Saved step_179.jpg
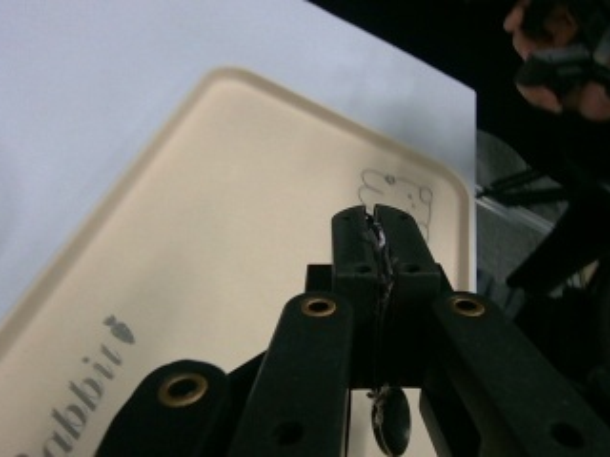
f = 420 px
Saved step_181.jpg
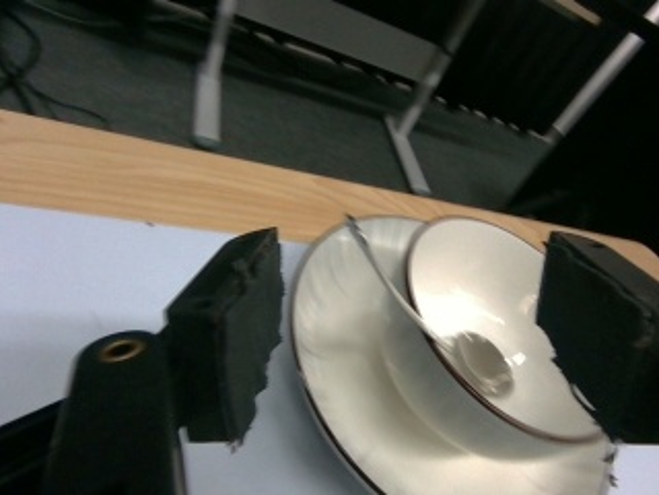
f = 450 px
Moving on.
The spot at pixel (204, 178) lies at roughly 307 mm from the camera.
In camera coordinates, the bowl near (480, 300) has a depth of 230 mm.
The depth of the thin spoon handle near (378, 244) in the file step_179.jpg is 92 mm.
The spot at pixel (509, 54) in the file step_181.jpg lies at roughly 2162 mm from the camera.
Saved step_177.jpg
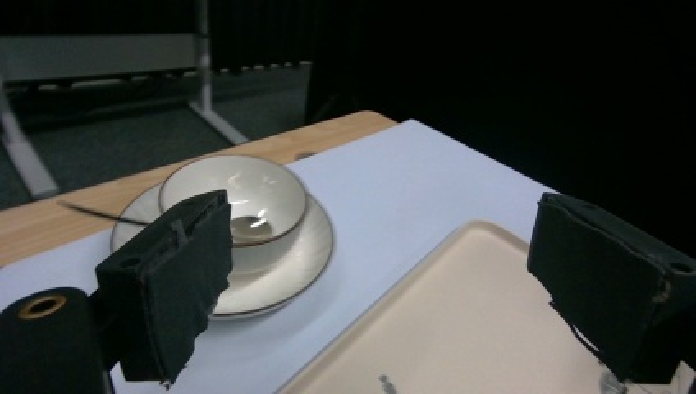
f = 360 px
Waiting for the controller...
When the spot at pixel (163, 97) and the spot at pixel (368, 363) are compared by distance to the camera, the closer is the spot at pixel (368, 363).
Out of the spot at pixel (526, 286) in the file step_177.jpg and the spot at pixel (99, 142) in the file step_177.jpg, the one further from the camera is the spot at pixel (99, 142) in the file step_177.jpg.
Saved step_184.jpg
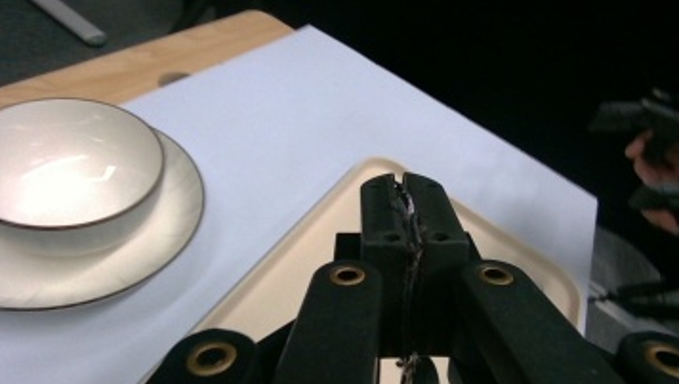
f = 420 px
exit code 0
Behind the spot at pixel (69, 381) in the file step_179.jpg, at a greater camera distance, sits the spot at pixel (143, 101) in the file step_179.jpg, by 124 mm.
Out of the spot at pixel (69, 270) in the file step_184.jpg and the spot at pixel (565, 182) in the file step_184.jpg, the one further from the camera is the spot at pixel (565, 182) in the file step_184.jpg.
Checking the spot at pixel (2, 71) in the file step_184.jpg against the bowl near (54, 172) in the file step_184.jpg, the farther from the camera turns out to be the spot at pixel (2, 71) in the file step_184.jpg.
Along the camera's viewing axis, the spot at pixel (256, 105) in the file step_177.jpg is 2088 mm out.
